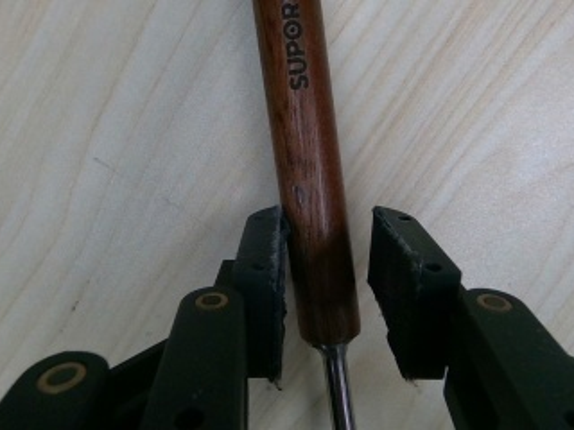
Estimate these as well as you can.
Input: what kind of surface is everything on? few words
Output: Pale surface with wood grain
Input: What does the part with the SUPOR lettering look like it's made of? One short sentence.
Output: It looks like it's made of dark reddish-brown wood.
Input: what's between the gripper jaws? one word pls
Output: Handle
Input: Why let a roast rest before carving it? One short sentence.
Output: Resting helps the meat keep more of its juices when it's cut.
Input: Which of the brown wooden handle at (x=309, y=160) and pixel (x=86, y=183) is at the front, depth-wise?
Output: The brown wooden handle at (x=309, y=160)
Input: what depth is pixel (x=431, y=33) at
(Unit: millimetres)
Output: Approximately 109 millimeters
